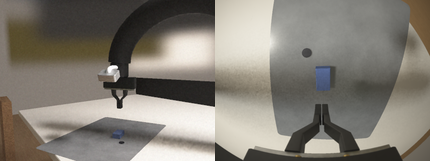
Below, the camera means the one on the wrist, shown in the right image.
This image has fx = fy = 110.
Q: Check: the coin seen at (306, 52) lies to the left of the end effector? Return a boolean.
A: True
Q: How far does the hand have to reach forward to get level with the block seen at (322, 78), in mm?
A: About 85mm
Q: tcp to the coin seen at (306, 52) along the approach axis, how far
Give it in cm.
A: About 10.0cm
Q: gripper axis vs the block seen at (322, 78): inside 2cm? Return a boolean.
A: True
